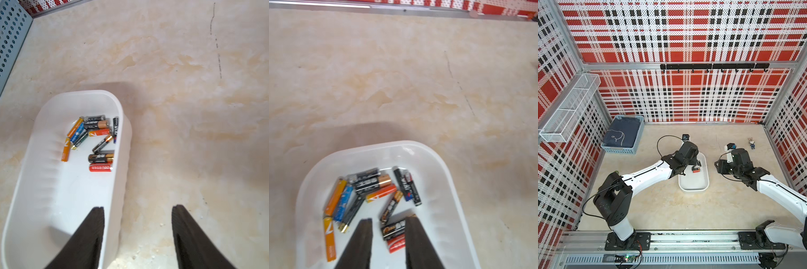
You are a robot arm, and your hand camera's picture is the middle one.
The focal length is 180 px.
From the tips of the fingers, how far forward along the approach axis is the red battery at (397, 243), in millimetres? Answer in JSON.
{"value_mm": 72}
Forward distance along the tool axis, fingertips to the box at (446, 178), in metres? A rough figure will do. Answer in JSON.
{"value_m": 0.10}
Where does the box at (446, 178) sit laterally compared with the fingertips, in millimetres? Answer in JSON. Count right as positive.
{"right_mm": 69}
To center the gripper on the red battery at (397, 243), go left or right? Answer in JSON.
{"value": "right"}
